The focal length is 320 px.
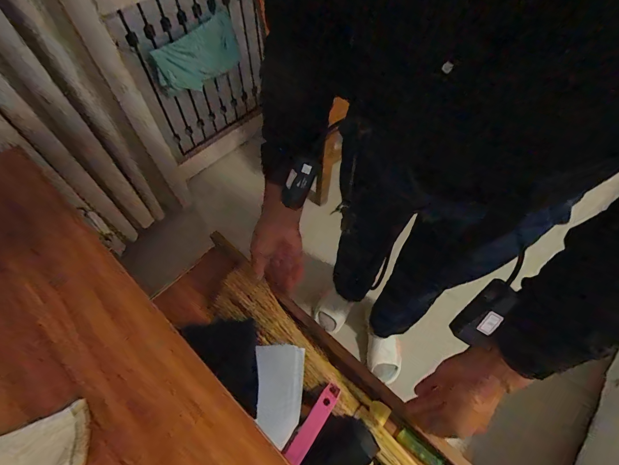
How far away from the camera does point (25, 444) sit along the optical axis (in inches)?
13.48

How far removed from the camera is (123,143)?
105.2 cm

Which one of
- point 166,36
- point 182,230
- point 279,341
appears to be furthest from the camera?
point 182,230

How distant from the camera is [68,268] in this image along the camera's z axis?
20.73 inches

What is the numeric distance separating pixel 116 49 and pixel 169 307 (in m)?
0.782

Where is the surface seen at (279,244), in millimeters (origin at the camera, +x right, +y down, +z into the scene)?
(-46, 19, 505)

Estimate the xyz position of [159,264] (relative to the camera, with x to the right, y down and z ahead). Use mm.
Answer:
(-588, 127, 1286)

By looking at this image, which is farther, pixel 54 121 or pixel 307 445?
pixel 54 121

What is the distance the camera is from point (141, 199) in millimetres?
1170

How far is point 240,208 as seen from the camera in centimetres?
159.5

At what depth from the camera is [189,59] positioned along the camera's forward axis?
1122mm

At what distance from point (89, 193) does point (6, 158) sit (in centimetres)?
48.6

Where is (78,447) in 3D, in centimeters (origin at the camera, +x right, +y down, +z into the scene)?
(-23.5, 21.9, 33.5)

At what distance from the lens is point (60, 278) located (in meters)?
0.510

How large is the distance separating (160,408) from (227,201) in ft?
3.977

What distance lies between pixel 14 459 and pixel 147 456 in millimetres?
124

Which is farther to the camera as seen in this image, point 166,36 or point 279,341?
point 166,36

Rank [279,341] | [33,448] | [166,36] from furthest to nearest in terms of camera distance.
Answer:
1. [166,36]
2. [279,341]
3. [33,448]

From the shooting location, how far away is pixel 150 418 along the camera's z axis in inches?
15.12

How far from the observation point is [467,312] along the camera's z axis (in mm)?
332

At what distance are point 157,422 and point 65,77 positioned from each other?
894mm

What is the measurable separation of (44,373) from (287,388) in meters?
0.298

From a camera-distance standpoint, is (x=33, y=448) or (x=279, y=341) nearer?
(x=33, y=448)
